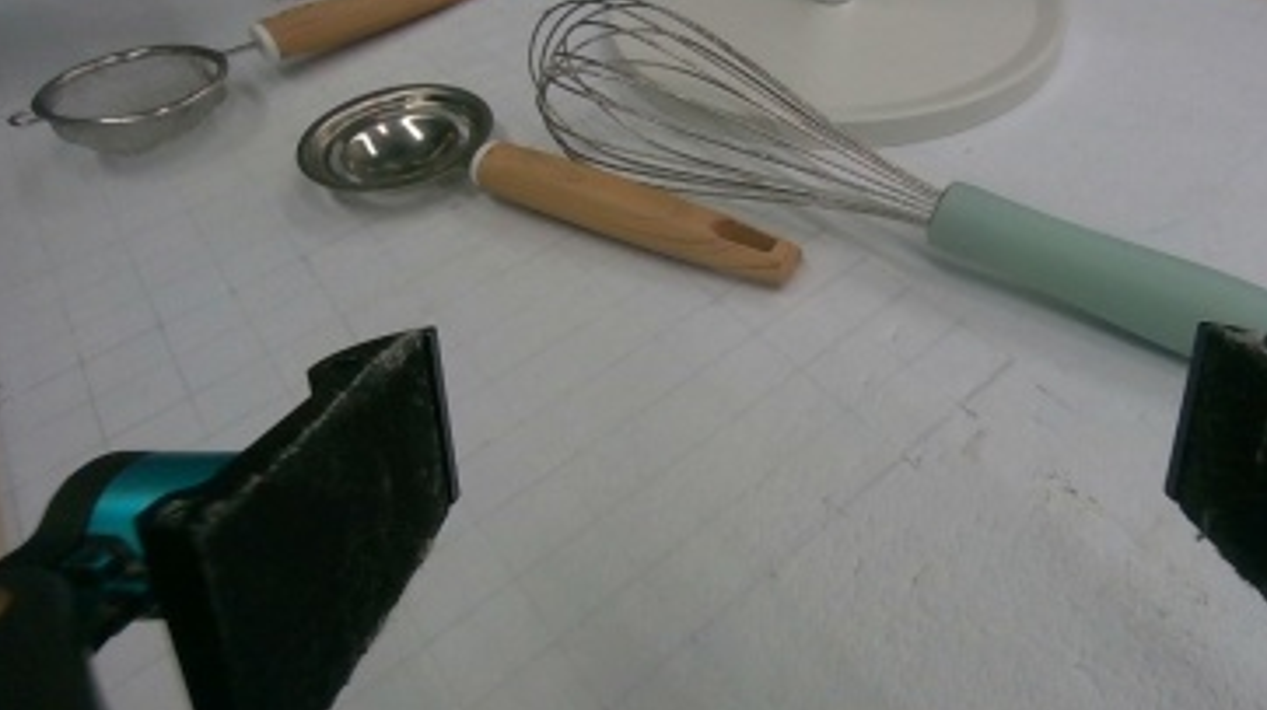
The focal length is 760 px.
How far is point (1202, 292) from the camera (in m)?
0.205
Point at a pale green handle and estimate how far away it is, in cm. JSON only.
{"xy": [1132, 285], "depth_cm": 21.1}
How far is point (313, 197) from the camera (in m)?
0.291
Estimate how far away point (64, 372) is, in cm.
23.8
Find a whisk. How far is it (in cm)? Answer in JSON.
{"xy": [663, 106], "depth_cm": 31.4}
